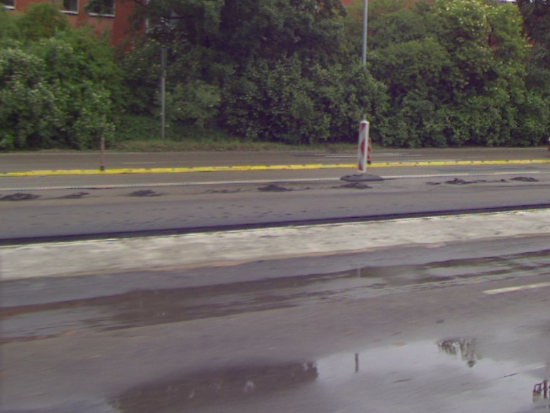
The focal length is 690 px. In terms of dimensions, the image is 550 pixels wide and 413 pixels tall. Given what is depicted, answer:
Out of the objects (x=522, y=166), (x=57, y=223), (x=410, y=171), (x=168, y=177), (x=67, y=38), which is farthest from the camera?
(x=67, y=38)

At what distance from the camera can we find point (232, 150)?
875 inches

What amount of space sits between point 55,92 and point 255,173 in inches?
369

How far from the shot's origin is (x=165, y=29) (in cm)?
2590

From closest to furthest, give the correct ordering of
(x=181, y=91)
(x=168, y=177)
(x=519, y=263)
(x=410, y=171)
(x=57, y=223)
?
(x=519, y=263)
(x=57, y=223)
(x=168, y=177)
(x=410, y=171)
(x=181, y=91)

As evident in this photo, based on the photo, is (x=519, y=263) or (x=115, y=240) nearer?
(x=519, y=263)

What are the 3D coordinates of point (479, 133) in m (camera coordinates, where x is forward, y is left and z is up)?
(29.54, -8.97, 3.02)

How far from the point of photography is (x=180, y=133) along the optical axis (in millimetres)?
24423

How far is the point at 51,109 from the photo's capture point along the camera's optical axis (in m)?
21.8

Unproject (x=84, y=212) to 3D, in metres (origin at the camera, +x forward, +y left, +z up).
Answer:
(9.68, 2.53, -0.05)

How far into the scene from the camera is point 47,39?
22009 millimetres

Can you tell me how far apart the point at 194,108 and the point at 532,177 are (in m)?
12.3

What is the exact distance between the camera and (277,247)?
320 inches

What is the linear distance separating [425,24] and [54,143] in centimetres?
1564

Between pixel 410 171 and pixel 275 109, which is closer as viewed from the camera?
pixel 410 171

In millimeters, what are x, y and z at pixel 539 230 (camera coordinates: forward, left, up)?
(9139, -3575, -328)

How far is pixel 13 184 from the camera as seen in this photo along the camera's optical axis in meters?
12.6

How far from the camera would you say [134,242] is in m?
8.24

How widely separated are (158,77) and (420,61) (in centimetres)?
1051

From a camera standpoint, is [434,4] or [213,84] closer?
[213,84]

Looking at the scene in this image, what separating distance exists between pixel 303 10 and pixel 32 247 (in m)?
18.7

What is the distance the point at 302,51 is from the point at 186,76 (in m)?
5.68

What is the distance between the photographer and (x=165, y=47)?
1012 inches
